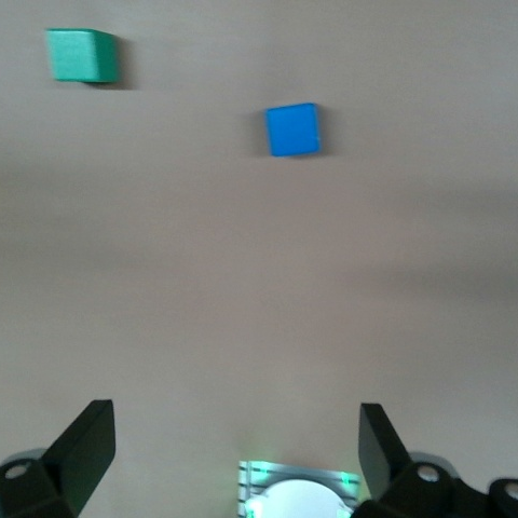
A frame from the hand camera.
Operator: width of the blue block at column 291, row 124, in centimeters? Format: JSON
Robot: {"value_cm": 5.3}
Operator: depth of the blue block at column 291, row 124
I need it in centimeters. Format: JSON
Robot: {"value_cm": 43.6}
